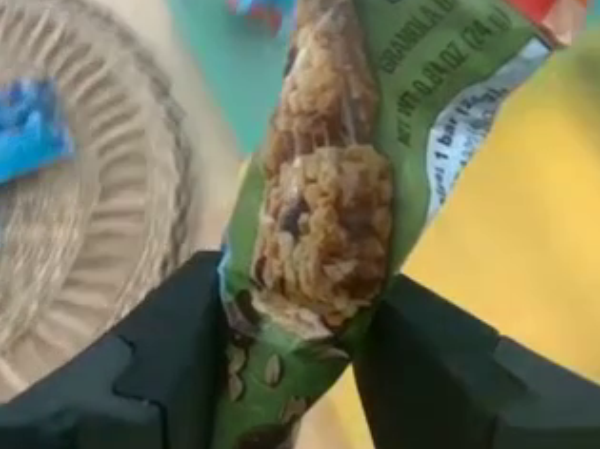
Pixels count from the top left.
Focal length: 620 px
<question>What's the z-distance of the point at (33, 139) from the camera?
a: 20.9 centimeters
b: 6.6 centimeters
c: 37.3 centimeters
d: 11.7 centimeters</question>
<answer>c</answer>
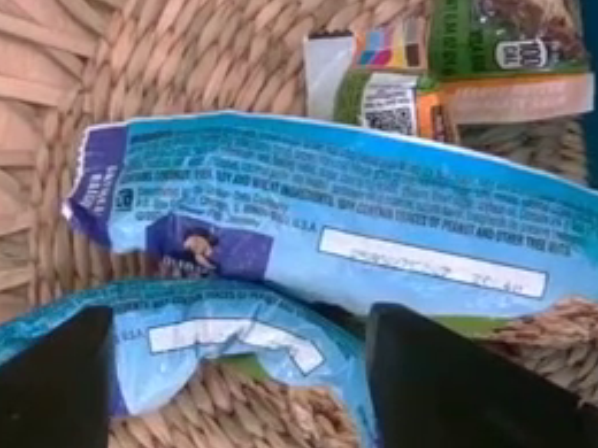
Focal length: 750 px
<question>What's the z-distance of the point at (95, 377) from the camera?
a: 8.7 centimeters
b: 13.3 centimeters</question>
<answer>a</answer>
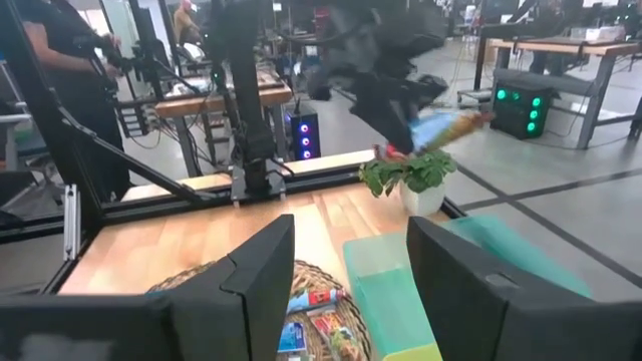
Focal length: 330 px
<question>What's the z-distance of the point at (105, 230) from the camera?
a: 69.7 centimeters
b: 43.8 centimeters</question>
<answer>a</answer>
